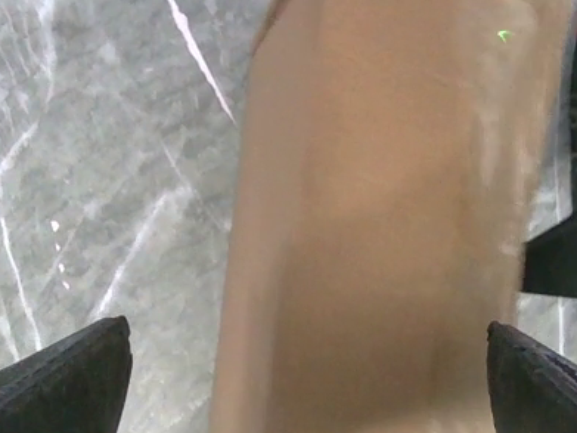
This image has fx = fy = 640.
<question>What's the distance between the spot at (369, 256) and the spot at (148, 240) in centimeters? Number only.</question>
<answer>19.3</answer>
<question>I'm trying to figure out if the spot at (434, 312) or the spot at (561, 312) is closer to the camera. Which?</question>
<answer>spot at (434, 312)</answer>
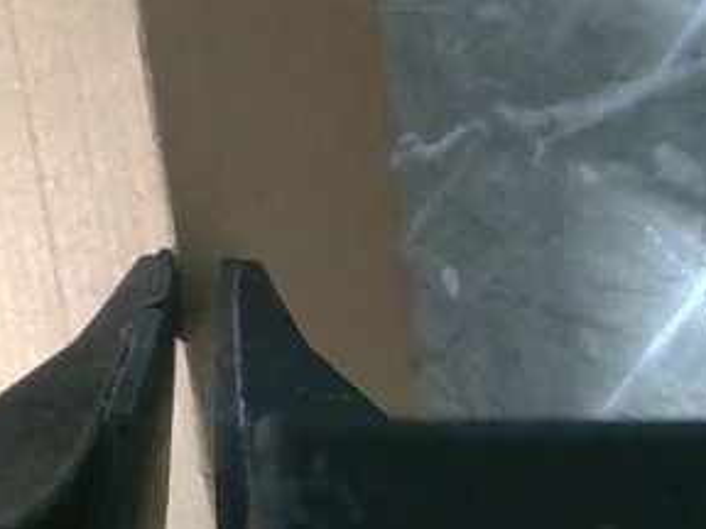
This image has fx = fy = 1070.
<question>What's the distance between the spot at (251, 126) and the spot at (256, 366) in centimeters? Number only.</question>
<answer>6.6</answer>
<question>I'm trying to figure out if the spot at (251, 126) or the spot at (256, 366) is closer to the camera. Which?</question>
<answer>spot at (256, 366)</answer>
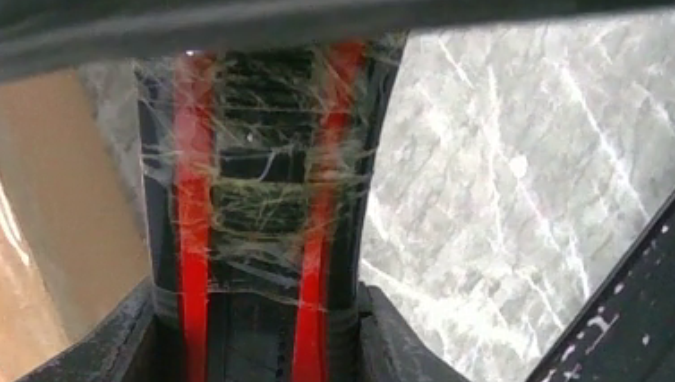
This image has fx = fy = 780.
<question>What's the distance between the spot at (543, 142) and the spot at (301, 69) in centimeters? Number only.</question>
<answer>34.9</answer>
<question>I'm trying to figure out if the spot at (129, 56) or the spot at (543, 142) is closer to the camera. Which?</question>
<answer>spot at (129, 56)</answer>
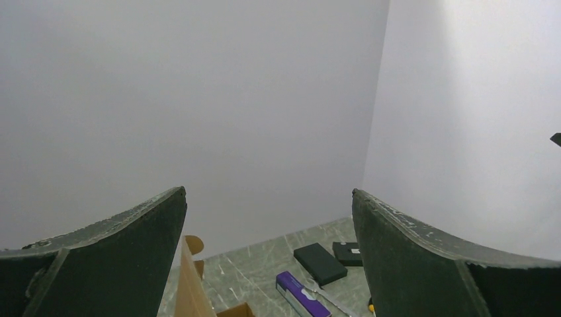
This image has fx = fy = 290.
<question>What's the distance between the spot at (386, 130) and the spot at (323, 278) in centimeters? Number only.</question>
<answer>59.0</answer>
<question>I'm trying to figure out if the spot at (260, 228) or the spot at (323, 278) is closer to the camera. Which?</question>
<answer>spot at (323, 278)</answer>
